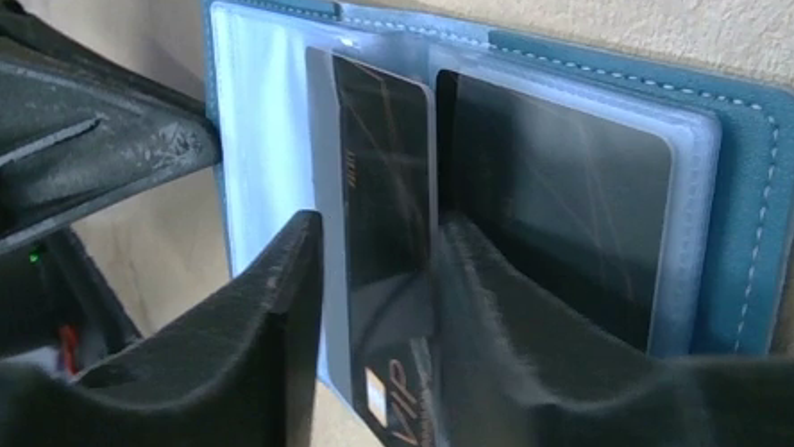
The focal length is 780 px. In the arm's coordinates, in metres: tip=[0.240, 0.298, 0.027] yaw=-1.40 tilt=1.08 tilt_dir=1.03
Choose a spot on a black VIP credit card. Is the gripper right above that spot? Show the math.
Black VIP credit card: pixel (385, 101)
Where the gripper would land: (396, 219)
Offset right in the picture ≈ -0.003 m
Offset up in the picture ≈ 0.023 m
Picture right, in the arm's axes = (cos(yaw), sin(yaw)) = (cos(-1.40), sin(-1.40)) = (0.170, -0.985)
Picture up, in the arm's axes = (-sin(yaw), cos(yaw)) = (0.985, 0.170)
Move = offset right × picture right + offset up × picture up = -0.003 × (0.170, -0.985) + 0.023 × (0.985, 0.170) = (0.022, 0.007) m
Goal = tip + move = (0.240, 0.298) + (0.022, 0.007) = (0.262, 0.305) m
Length of the move = √(0.022² + 0.007²) = 0.023 m
Lined up (within 0.02 m)? 0.023 ≥ 0.02, so no
